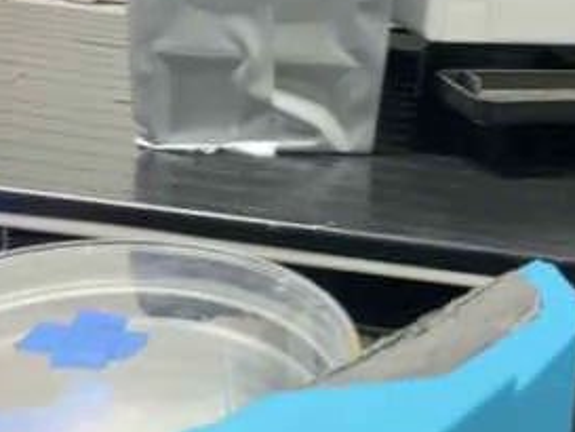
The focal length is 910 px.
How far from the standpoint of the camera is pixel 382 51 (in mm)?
331

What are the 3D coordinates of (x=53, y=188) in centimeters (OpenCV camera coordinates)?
(-7.4, -0.9, 31.2)

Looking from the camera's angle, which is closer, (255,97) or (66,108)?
(255,97)

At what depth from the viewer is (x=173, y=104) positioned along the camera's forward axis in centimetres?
33.8

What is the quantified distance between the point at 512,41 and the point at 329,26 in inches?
3.06

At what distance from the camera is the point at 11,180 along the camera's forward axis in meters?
0.316

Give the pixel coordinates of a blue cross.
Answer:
[83,340]

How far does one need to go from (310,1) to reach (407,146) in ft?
0.231

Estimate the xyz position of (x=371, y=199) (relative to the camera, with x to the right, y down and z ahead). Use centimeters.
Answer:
(2.8, -0.6, 30.7)

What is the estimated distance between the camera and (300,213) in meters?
0.296

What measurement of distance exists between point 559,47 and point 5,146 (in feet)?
0.734

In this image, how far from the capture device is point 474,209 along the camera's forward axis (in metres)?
0.301

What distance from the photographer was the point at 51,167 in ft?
1.078

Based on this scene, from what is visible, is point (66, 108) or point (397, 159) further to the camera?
point (66, 108)

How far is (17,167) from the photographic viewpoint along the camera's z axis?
32.8cm

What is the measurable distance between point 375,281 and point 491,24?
120 millimetres

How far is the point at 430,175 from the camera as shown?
1.077 feet

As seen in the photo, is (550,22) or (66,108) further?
(66,108)
